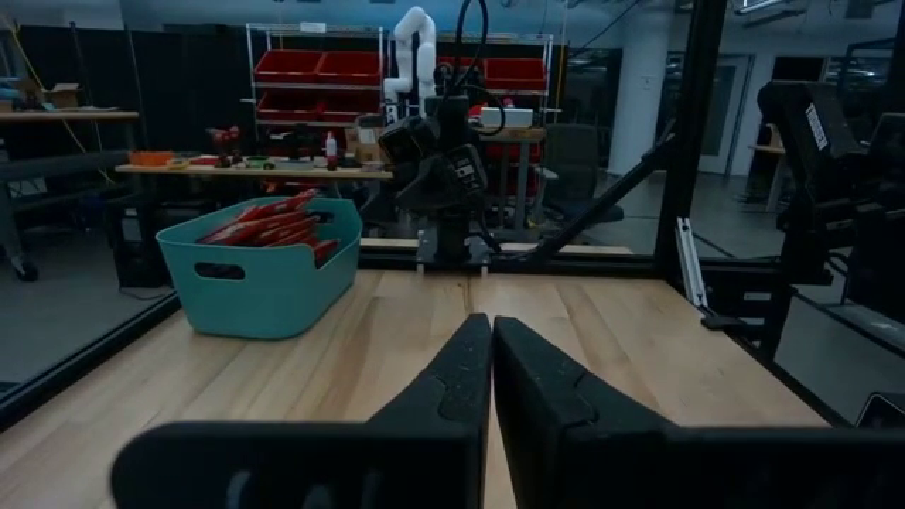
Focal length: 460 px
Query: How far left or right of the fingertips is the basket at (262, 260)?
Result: Looks like 0.218 meters left.
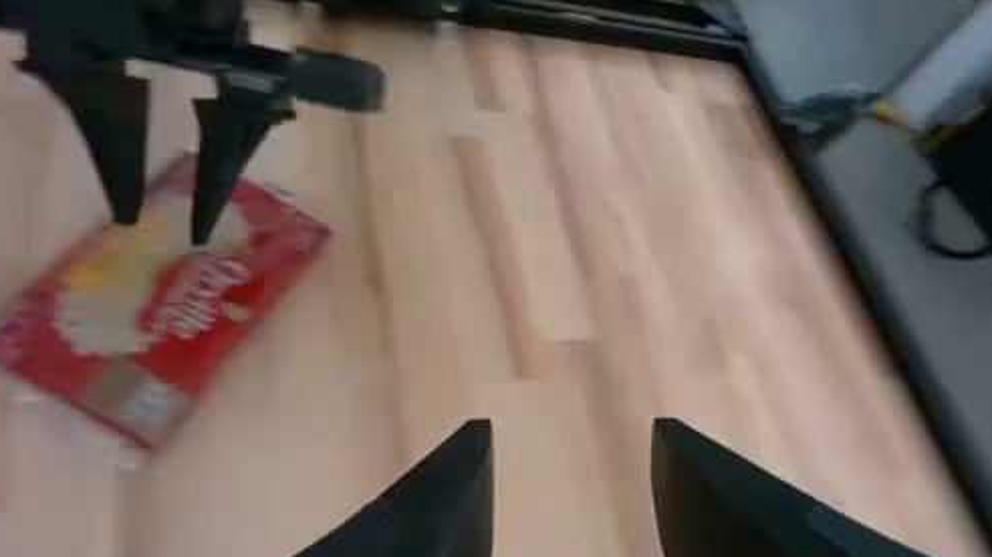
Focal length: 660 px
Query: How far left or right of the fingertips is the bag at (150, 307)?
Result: Looks like 0.201 meters left.
